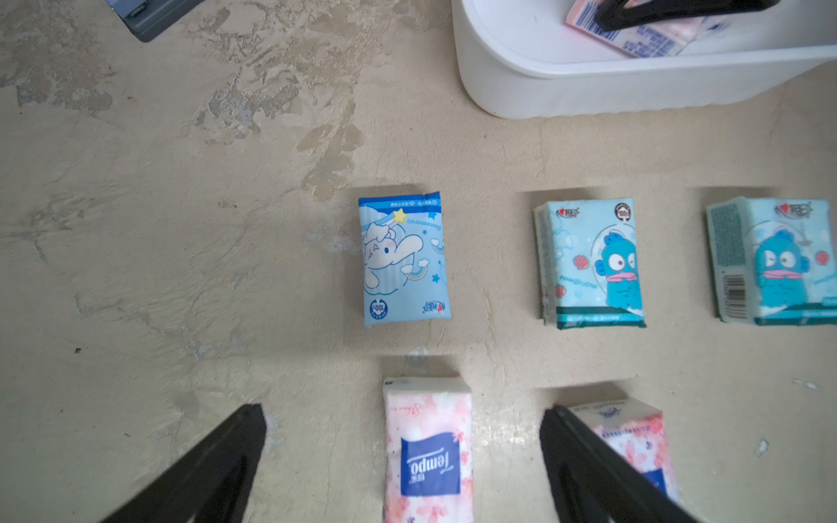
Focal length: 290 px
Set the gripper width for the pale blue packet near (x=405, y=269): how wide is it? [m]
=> 0.047
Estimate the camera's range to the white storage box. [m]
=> 0.150
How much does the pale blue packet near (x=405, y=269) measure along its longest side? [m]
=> 0.069
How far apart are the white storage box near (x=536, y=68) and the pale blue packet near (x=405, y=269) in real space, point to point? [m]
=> 0.120
